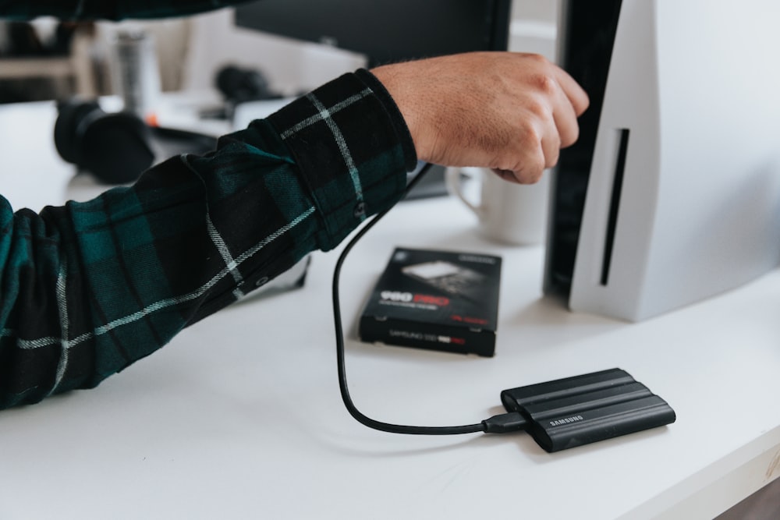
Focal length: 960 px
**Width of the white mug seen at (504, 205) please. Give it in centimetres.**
8.5 centimetres

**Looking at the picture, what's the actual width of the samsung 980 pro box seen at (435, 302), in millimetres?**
105 millimetres

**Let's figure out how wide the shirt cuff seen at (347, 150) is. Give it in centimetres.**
10.2 centimetres

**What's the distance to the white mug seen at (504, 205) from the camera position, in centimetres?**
92.9 centimetres

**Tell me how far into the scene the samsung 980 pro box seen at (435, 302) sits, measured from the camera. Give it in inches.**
29.6 inches

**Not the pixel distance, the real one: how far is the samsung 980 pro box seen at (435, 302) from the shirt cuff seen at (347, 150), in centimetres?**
15.4 centimetres

